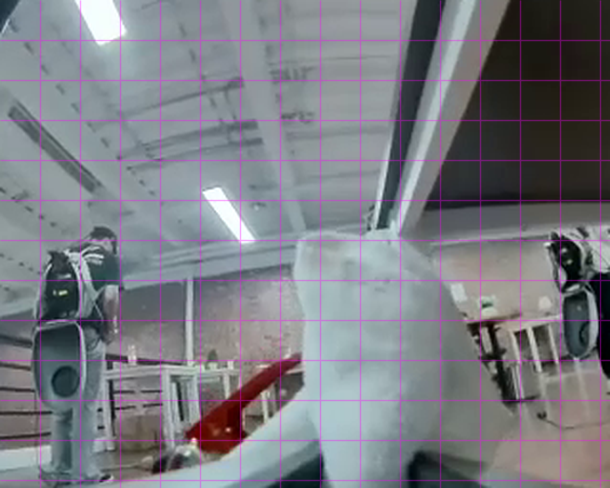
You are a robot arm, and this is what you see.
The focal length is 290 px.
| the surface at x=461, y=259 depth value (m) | 4.41 |
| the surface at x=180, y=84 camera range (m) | 2.57 |
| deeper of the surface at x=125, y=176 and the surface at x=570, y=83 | surface at x=125, y=176 |
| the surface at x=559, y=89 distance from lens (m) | 0.22 |
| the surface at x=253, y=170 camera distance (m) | 3.76 |
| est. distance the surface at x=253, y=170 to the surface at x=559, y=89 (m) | 3.73 |
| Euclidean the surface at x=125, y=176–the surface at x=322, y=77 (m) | 2.50 |
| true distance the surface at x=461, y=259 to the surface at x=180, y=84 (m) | 4.54 |
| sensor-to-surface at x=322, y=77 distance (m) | 2.63 |
